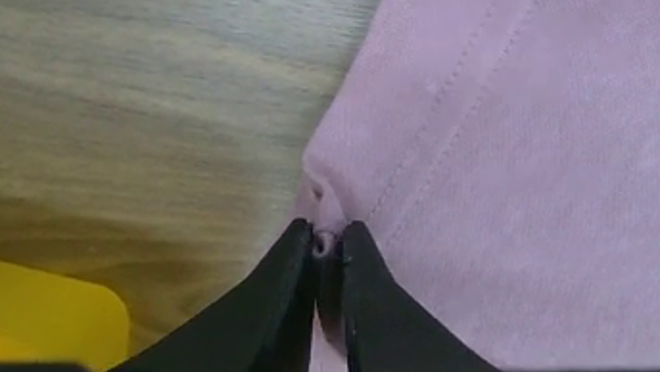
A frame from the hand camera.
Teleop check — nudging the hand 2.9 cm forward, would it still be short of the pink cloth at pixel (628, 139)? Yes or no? No
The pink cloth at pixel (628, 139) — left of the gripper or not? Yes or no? No
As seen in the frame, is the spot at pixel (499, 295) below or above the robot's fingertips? Below
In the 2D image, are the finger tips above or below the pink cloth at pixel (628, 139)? Below
